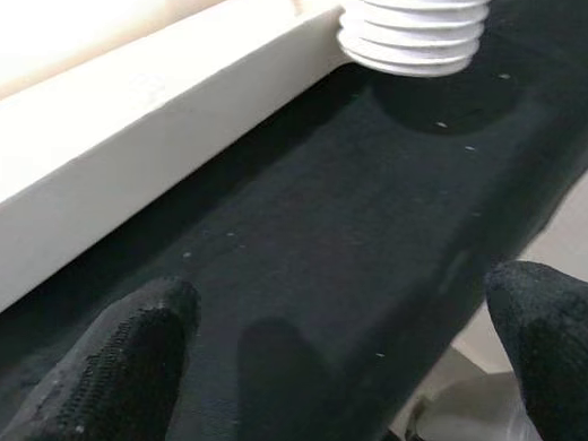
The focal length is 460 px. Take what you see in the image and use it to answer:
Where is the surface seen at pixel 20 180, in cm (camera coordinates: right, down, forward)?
(-6.5, -0.9, 11.3)

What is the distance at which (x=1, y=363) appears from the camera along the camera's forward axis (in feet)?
0.45

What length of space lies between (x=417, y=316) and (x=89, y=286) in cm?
10.8

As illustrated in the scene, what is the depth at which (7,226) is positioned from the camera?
0.379ft

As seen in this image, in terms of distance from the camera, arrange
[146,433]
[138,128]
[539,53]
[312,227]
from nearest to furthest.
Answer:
1. [146,433]
2. [138,128]
3. [312,227]
4. [539,53]

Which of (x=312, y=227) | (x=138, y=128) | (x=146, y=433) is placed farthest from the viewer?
(x=312, y=227)

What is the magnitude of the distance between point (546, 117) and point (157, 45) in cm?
17.4

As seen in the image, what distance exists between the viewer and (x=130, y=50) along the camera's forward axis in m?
0.15

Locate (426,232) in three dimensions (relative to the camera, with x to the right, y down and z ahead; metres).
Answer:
(0.050, 0.005, 0.171)

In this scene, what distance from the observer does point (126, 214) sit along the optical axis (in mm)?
154

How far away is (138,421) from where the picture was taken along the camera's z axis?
0.07 meters

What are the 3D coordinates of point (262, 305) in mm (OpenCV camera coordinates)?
(-10, 28, 149)

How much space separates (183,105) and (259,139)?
0.06 m

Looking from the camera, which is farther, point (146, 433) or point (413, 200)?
point (413, 200)

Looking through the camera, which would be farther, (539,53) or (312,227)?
(539,53)

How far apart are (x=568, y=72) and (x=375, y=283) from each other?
0.17 m

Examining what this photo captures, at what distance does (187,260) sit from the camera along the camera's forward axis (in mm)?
158

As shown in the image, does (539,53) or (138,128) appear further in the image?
(539,53)

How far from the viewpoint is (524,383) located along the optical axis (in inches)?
3.26

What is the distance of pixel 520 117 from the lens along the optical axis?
0.21 metres

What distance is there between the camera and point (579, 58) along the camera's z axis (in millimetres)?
238

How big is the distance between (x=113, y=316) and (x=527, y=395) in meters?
0.07

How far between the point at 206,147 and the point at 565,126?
0.17m
